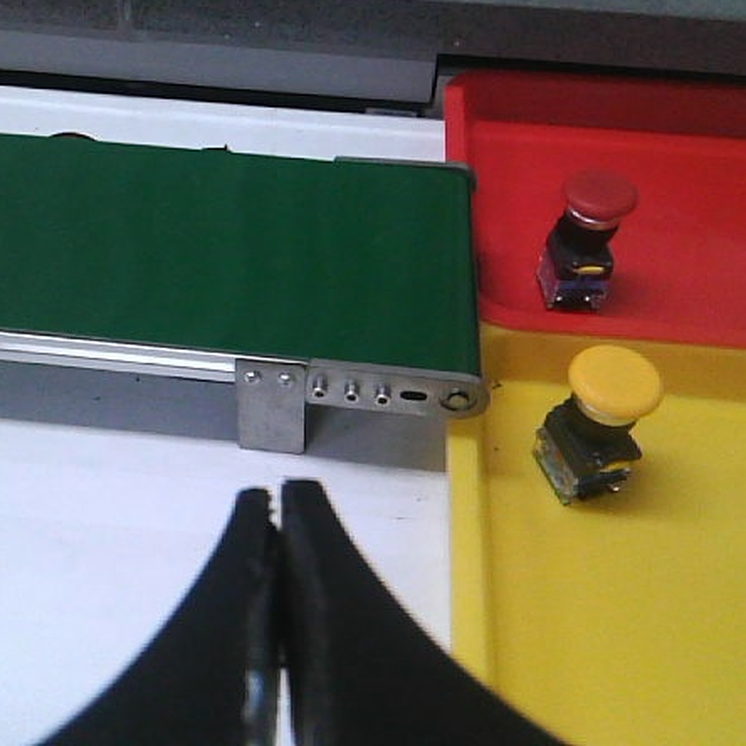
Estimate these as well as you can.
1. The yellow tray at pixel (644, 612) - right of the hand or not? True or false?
True
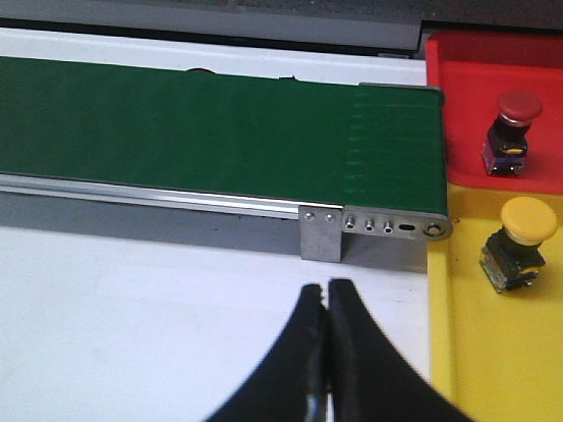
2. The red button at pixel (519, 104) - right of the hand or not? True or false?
True
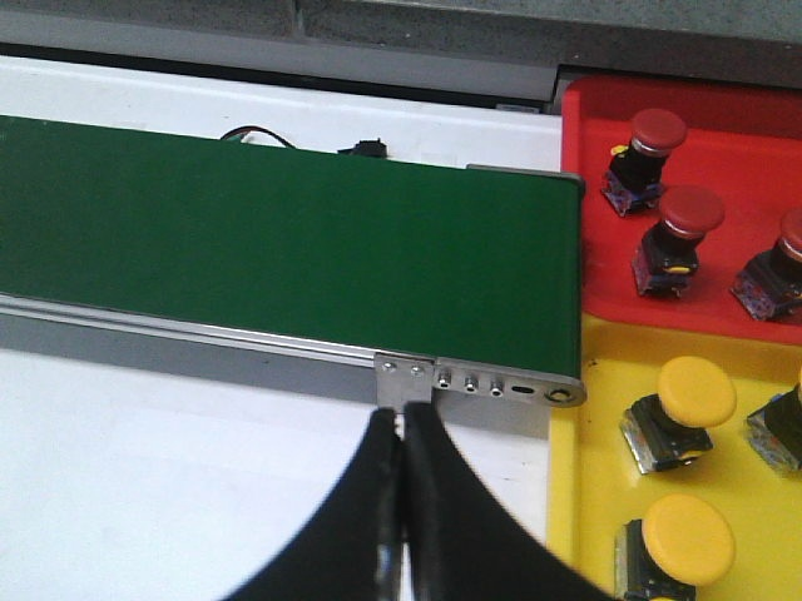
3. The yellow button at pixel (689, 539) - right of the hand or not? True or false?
True
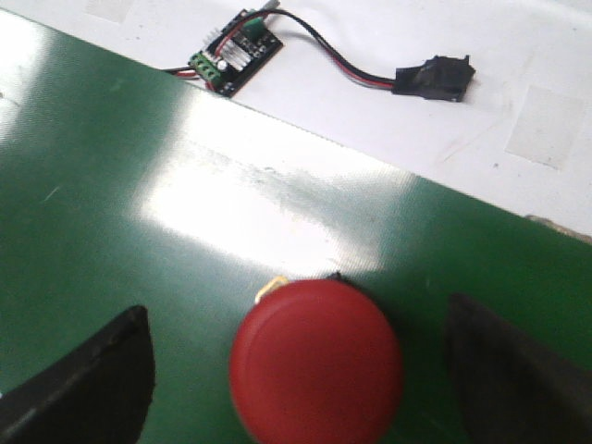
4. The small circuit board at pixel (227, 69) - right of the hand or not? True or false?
False
